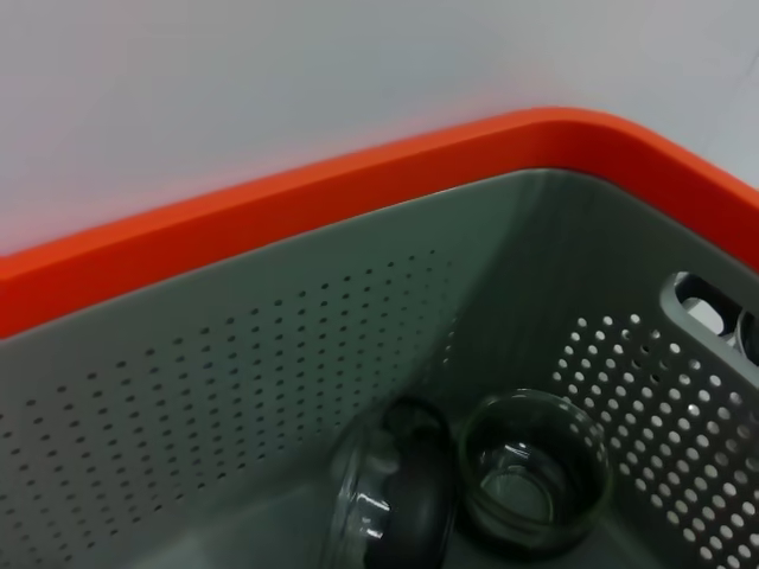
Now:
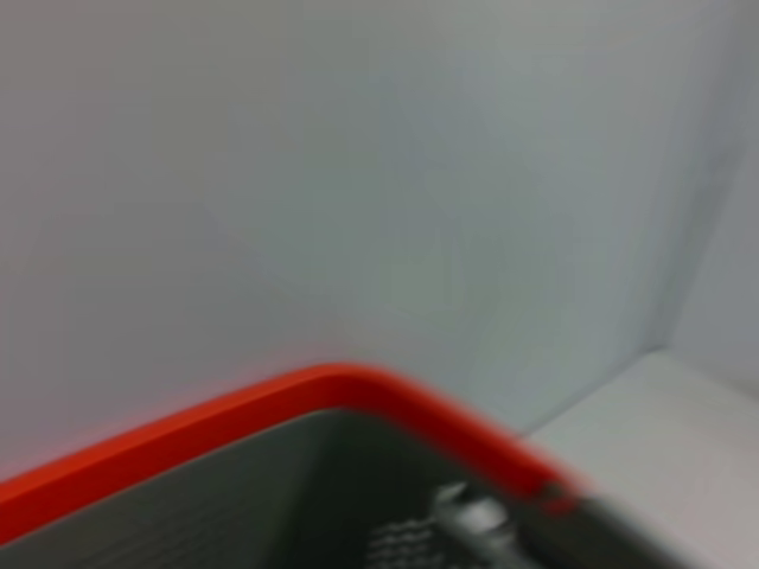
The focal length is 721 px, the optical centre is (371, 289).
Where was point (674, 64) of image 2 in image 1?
out of view
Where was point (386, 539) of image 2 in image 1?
[594, 335]
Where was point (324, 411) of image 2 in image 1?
[540, 175]
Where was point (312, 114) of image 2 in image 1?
out of view
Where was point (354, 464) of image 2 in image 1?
[567, 245]
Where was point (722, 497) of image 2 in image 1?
out of view
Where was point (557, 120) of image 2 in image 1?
out of view
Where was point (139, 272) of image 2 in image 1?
out of view
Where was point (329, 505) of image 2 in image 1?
[530, 291]
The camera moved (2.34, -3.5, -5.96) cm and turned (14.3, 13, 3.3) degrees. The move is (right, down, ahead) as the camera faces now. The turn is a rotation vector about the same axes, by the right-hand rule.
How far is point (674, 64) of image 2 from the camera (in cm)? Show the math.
Same point in image 1: out of view, so can't triangulate
Estimated depth ≈ 48.3 cm
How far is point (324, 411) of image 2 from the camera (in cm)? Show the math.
Same point in image 1: (540, 175)
Lens distortion: small
With the camera's turn undone = (540, 175) rotated by (-14.3, -13, -3.3) degrees = (371, 353)
Shift in y = 353 - 411 = -58 px
Pixels from centre = 353 - 289 = 64 px
Depth = (focal length × move down - pixels from centre × move ahead) / shift = (721 × (-3.5) - 64 × (-5.96)) / (-58) = (-2523.5 - (-381.44)) / (-58) = -2142.06 / (-58) = 36.9 cm
